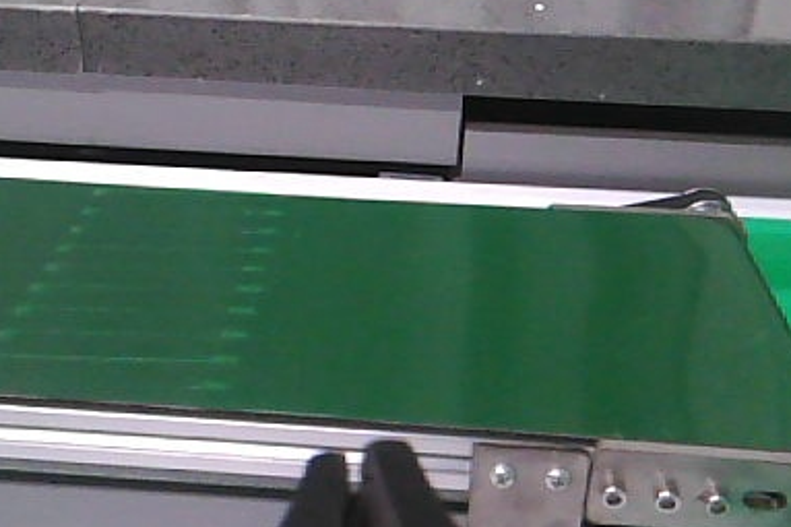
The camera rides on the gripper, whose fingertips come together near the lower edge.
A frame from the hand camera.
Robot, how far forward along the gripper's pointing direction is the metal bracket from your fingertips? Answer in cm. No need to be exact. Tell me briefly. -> That'd be 15 cm.
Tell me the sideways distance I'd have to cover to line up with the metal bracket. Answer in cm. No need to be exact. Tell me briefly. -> 5 cm to the right, approximately.
